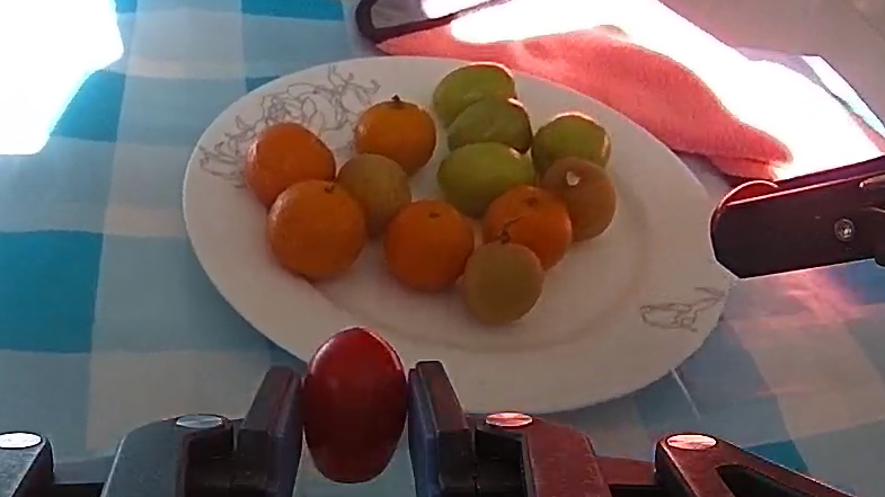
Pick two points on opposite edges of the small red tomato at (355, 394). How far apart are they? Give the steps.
Real span: about 2.7 cm
Edge pixels: (355, 328), (355, 482)
Span in the image = 482 - 328 = 154 px
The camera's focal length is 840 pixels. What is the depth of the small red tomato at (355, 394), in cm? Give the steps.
Distance from the camera = focal length * real span / span in the image = 840 * 2.7 / 154 = 14.7 cm
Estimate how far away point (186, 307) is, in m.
0.27
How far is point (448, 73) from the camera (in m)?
0.36
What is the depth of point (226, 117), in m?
0.33
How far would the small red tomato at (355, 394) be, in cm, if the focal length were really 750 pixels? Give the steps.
Distance from the camera = focal length * real span / span in the image = 750 * 2.7 / 154 = 13.1 cm
